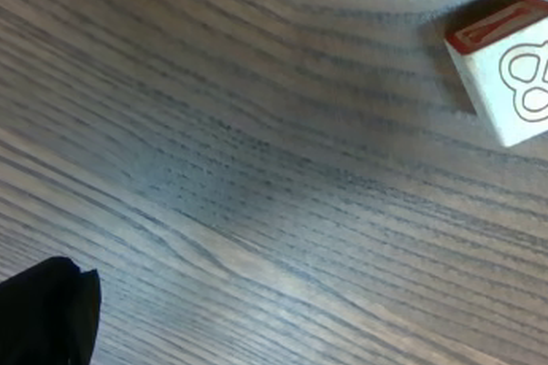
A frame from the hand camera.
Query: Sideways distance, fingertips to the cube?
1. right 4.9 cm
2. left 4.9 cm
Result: 1. right 4.9 cm
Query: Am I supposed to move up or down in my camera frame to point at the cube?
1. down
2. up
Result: 2. up
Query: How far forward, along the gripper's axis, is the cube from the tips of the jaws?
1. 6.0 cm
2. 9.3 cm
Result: 1. 6.0 cm
